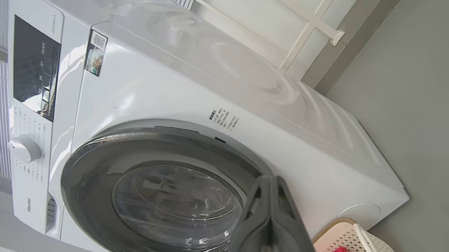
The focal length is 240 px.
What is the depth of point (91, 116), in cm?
41.0
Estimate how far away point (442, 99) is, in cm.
56.7
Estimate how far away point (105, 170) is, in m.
0.444
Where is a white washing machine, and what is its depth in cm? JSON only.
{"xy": [157, 116], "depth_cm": 40.7}
